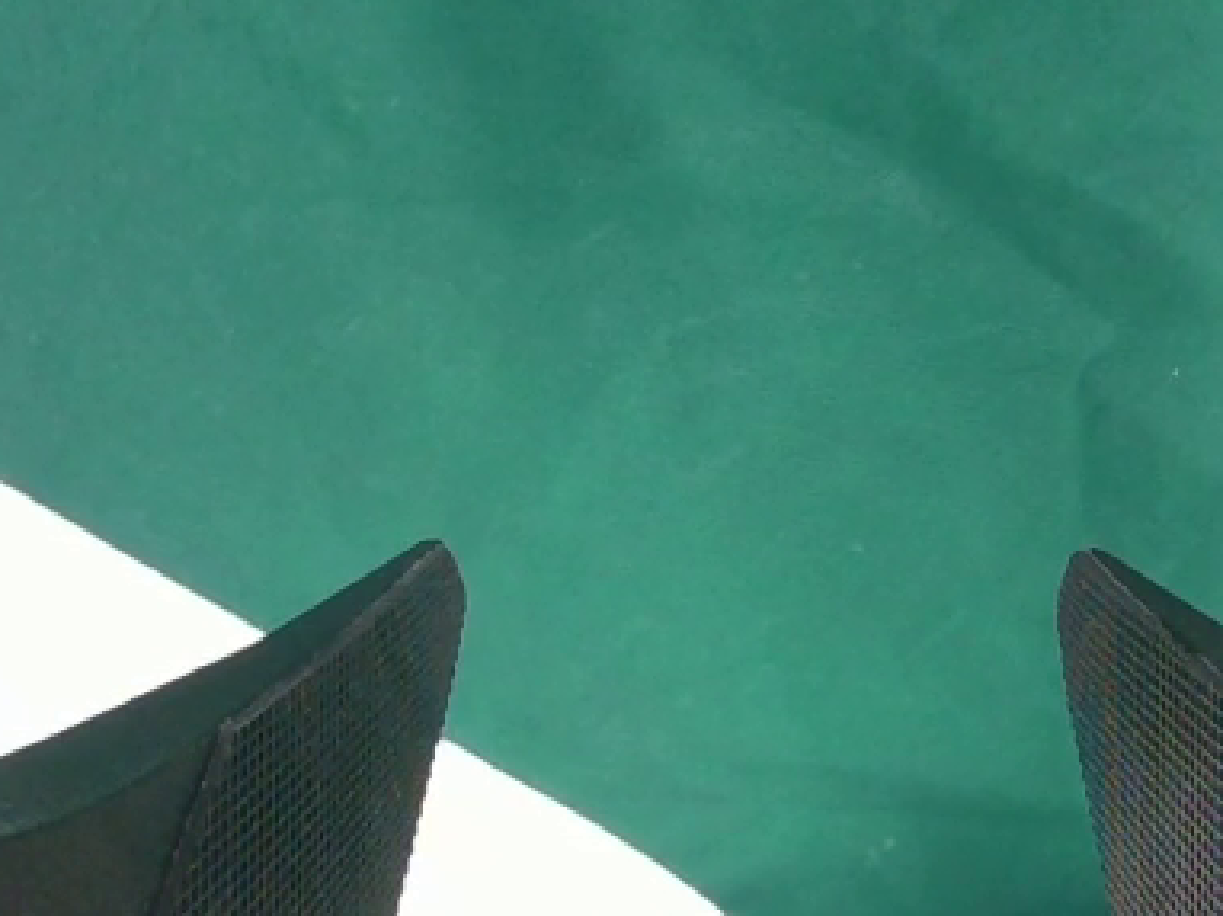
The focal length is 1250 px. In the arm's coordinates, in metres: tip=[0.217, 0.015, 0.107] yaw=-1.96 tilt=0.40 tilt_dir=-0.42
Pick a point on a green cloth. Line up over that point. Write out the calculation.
Green cloth: at (785, 132)
Spot straight below the gripper: (758, 285)
Gap right in the image ≈ 0.004 m
Gap up in the image ≈ 0.029 m
Image right, in the arm's axes = (cos(yaw), sin(yaw)) = (cos(-1.96), sin(-1.96)) = (-0.379, -0.925)
Image up, in the arm's axes = (-sin(yaw), cos(yaw)) = (0.925, -0.379)
Move = gap right * image right + gap up * image up = 0.004 * (-0.379, -0.925) + 0.029 * (0.925, -0.379) = (0.025, -0.015) m
New position = tip + move = (0.217, 0.015) + (0.025, -0.015) = (0.242, 0.000) m
Length of the move = sqrt(0.025^2 + (-0.015)^2) = 0.029 m
Lined up before the move (within 0.02 m)? 0.029 >= 0.02, so no
